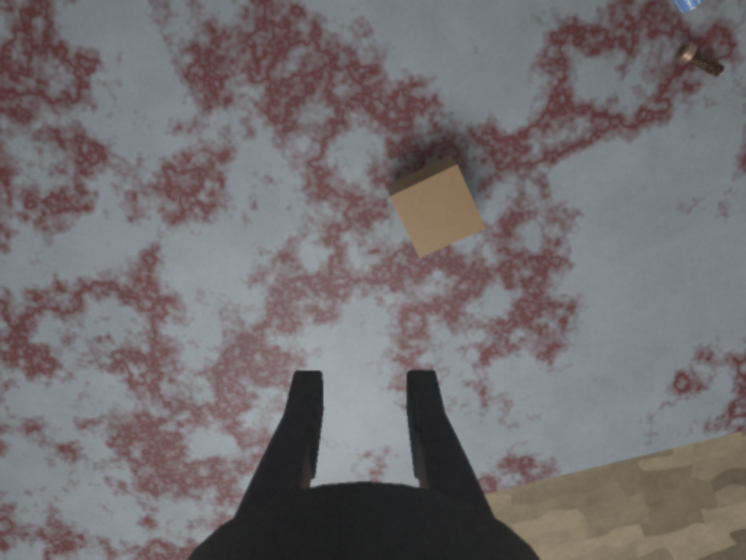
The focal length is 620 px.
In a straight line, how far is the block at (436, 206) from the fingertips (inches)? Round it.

9 in

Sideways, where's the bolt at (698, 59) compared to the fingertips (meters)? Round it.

Right: 0.20 m

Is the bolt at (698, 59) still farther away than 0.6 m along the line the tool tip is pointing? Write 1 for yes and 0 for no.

0

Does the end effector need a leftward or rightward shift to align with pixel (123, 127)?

Left

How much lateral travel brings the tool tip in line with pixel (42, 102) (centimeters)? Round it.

Left: 21 cm

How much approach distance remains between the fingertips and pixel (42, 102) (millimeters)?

258 mm

